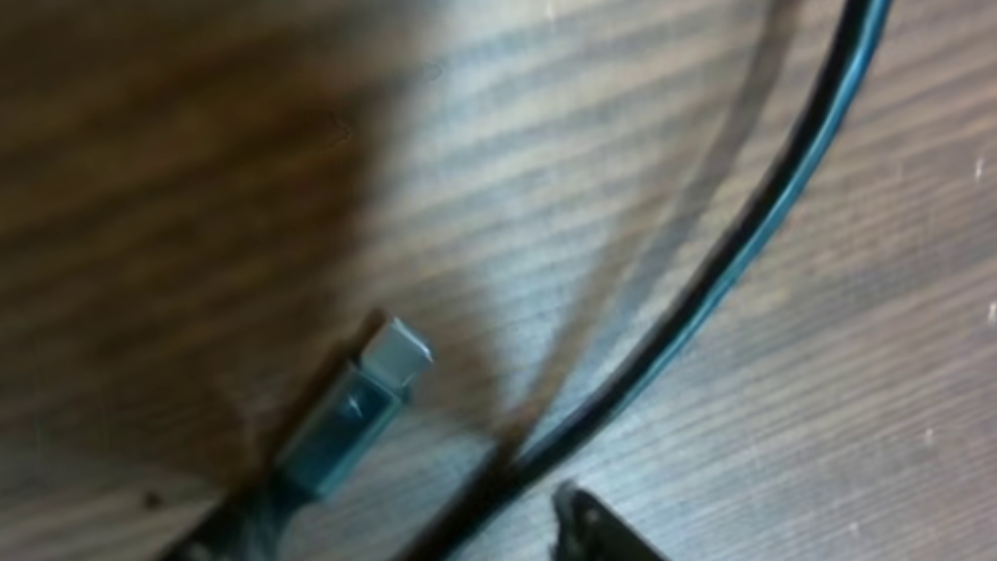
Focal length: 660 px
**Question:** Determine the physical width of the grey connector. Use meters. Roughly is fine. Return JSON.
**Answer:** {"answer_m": 0.01}

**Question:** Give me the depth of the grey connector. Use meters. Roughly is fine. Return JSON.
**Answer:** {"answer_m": 0.10}

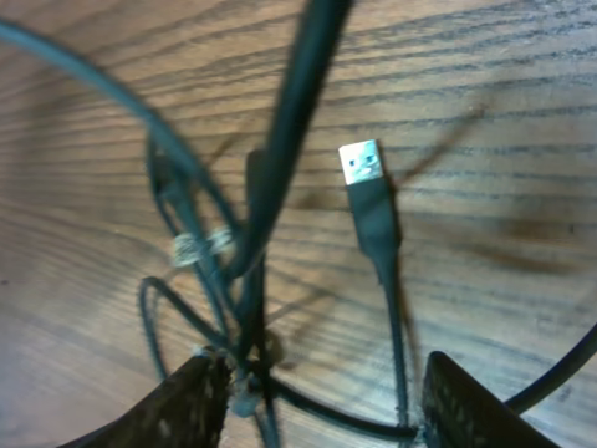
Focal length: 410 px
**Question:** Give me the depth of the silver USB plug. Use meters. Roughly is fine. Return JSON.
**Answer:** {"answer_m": 0.14}

